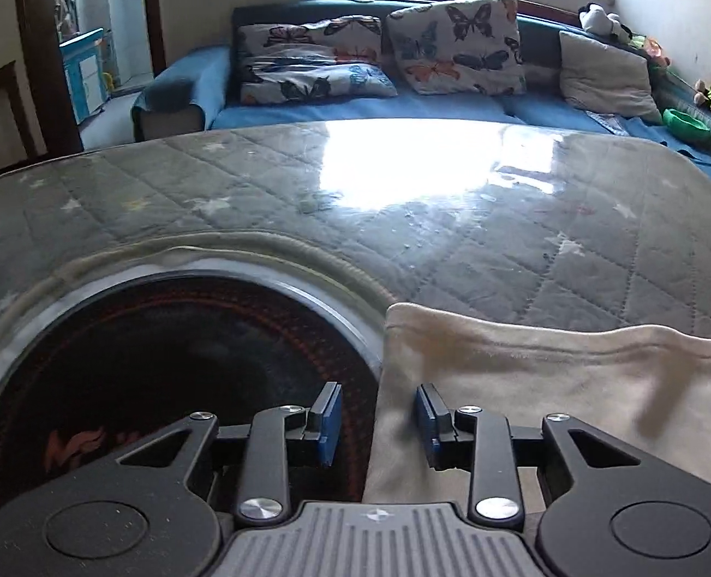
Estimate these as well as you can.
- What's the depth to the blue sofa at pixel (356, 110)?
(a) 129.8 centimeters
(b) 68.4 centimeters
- (a) 129.8 centimeters
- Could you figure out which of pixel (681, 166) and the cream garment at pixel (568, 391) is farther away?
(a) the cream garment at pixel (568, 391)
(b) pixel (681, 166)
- (b) pixel (681, 166)
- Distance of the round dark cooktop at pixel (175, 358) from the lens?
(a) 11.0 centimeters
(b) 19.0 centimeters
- (b) 19.0 centimeters
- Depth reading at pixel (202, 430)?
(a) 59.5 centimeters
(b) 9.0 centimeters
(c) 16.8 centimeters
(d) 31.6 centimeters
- (b) 9.0 centimeters
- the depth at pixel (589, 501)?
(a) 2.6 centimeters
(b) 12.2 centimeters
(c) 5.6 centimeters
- (c) 5.6 centimeters
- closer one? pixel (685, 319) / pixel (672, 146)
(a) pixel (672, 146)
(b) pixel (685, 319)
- (b) pixel (685, 319)
